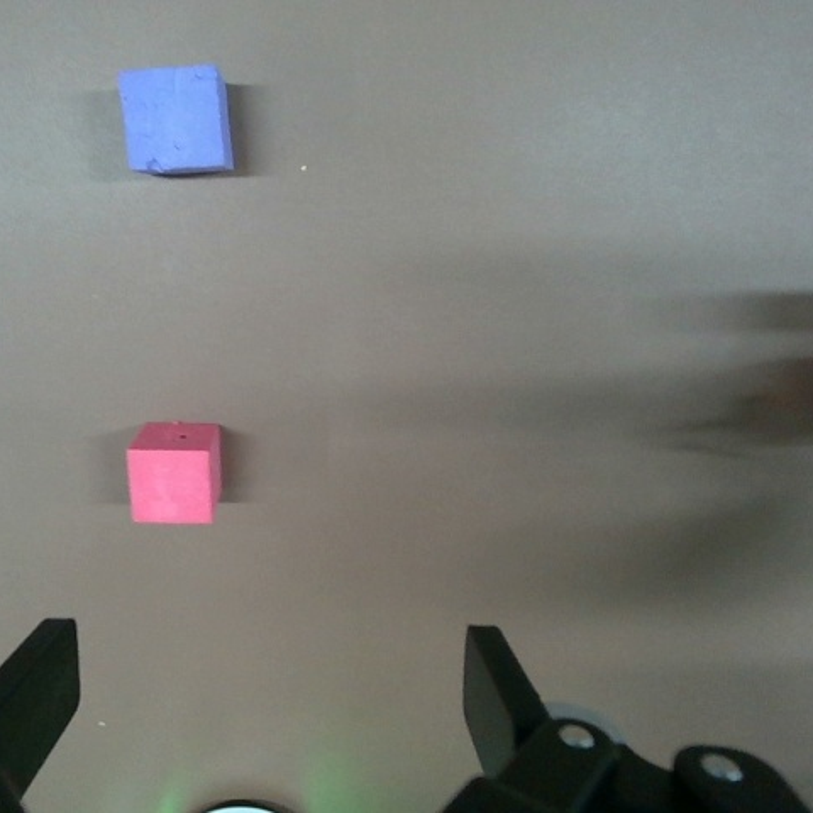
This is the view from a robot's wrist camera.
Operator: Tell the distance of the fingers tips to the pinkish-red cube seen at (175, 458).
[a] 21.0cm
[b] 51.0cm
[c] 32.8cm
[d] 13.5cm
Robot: [c]
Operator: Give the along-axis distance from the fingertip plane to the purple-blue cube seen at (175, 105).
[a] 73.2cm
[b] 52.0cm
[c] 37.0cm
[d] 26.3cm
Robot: [d]
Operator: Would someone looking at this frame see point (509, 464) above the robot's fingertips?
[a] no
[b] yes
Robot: [b]
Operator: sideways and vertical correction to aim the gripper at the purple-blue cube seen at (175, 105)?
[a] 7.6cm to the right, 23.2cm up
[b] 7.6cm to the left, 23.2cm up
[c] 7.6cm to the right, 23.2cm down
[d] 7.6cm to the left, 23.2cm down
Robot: [b]
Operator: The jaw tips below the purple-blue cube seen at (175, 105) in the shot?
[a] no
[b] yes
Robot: [b]
